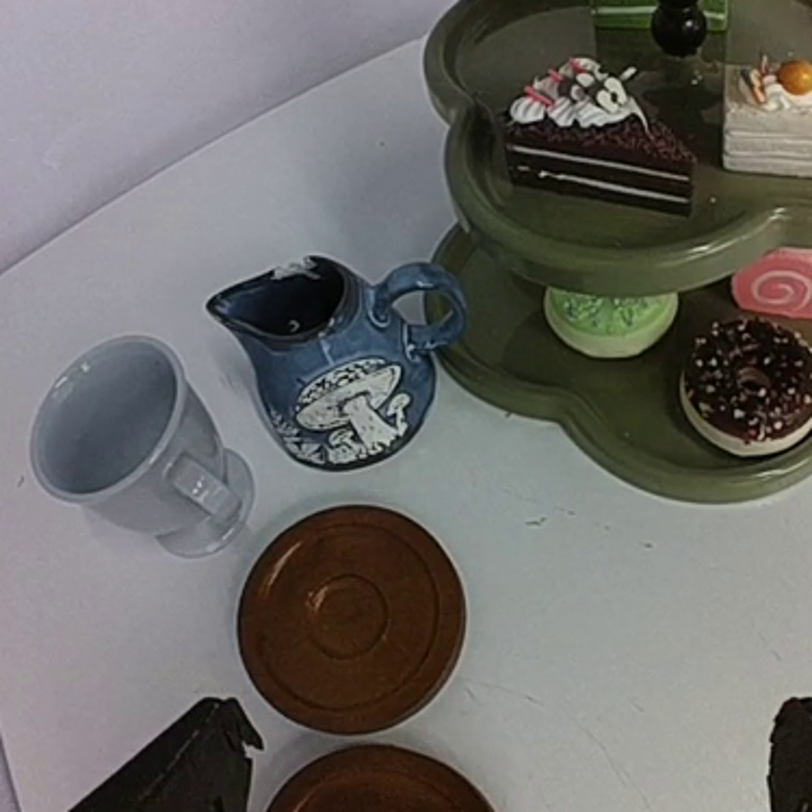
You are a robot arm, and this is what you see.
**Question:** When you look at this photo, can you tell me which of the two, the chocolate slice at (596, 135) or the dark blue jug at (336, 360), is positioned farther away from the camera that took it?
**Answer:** The dark blue jug

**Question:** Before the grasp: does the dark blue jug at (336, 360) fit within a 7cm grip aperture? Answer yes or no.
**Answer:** No

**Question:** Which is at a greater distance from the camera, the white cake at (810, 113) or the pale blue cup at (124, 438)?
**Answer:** The pale blue cup

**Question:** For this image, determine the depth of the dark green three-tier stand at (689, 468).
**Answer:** ~33.1cm

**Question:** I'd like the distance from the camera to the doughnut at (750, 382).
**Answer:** ~32.9cm

